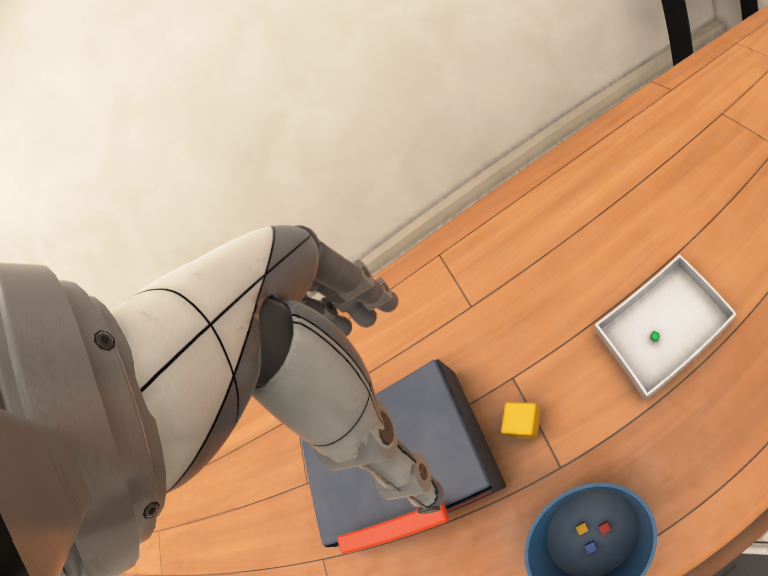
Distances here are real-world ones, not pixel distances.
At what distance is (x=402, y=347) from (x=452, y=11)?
1.569m

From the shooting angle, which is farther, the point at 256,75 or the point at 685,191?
the point at 256,75

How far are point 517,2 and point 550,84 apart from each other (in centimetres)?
52.0

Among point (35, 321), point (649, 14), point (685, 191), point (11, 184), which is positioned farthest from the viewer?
point (649, 14)

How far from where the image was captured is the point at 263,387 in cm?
8.3

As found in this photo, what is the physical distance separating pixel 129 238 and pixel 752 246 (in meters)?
2.253

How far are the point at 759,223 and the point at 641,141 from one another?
0.235 m

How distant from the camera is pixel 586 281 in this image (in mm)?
375

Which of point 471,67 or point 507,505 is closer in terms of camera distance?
point 507,505

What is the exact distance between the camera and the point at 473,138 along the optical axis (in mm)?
1706

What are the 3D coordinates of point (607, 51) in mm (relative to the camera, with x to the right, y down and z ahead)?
(1363, -1442, 1439)

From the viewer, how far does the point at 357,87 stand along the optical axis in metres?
1.389

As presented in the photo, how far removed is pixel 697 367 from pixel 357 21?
1.603m

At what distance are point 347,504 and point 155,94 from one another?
1662 mm

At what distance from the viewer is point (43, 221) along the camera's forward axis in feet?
4.059

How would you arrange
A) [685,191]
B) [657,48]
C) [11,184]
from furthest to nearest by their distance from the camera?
[657,48]
[11,184]
[685,191]

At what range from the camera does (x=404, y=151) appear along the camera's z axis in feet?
5.482

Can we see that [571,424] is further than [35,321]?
Yes

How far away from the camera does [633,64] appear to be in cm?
151.2

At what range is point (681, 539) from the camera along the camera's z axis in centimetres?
17.1

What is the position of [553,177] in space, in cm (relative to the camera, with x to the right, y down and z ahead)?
(27.0, -17.6, 48.4)

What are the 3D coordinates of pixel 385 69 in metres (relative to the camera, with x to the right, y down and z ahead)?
(0.007, -0.997, 1.358)

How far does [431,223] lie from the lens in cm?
190.1
